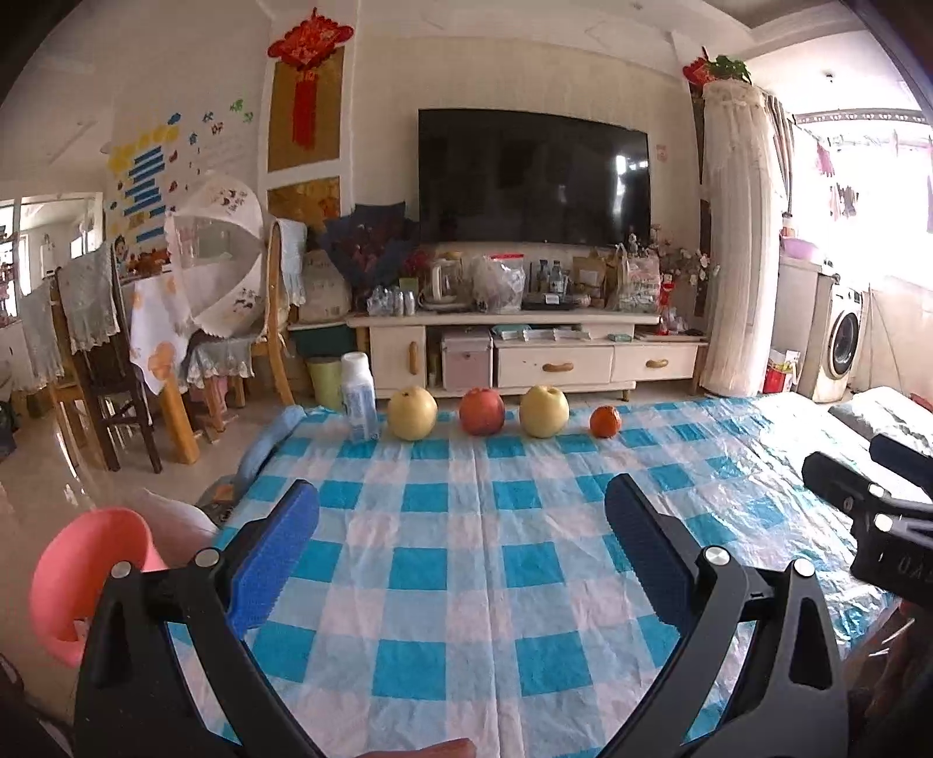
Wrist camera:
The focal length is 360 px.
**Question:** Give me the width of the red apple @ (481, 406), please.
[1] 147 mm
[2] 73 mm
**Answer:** 2

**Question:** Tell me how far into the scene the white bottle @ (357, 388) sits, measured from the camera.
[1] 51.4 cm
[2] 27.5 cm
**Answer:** 1

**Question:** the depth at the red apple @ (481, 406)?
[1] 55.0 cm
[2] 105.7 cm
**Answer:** 1

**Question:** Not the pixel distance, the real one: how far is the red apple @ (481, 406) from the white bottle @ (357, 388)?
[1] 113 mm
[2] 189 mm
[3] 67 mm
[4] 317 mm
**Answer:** 2

